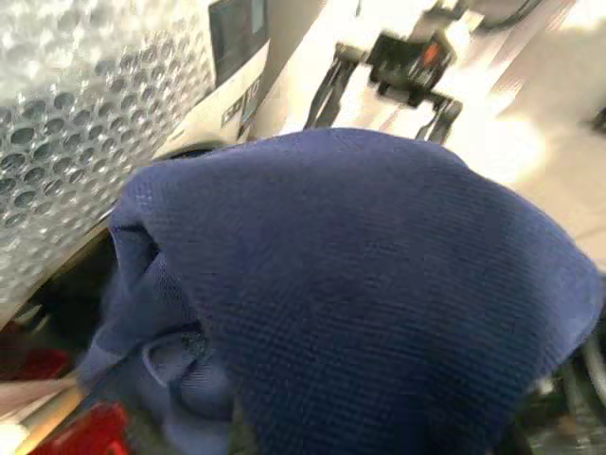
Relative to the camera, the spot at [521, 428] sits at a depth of 66 mm.
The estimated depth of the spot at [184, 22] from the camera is 147 mm.
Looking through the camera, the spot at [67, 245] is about 168 mm away.
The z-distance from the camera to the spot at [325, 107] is 310 mm.
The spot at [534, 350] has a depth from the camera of 60 mm.
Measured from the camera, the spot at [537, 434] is 79 mm away.
